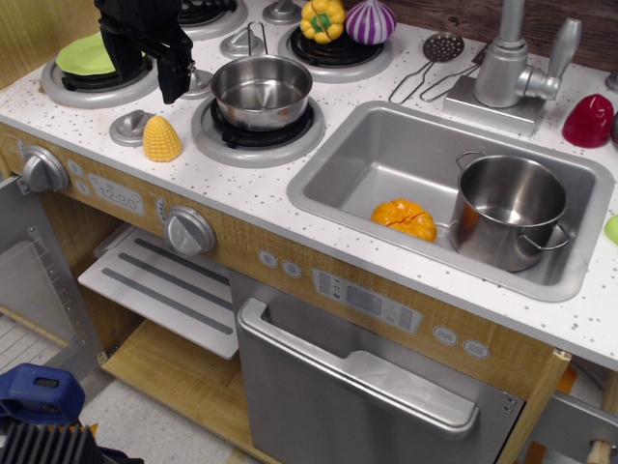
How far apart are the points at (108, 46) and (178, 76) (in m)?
0.074
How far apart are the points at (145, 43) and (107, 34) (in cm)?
3.5
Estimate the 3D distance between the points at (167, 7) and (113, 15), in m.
0.047
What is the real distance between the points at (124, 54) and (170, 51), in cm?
6.8
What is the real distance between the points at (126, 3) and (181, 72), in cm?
6.8
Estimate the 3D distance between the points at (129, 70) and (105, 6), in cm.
6.3
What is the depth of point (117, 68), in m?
0.535
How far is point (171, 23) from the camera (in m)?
0.490
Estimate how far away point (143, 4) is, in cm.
46.1
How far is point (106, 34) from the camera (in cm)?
50.6
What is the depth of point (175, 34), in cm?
48.2
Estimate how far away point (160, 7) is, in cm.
47.9
